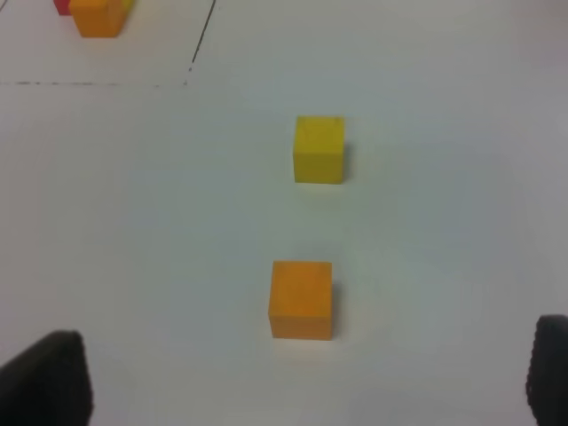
Q: How far do the arm's fingertips sit from the yellow cube seen at (x=320, y=148)? A rough figure will do.
A: 0.32 metres.
Q: would 0.41 metres of forward travel leave the gripper short of the orange cube seen at (x=302, y=298)
A: No.
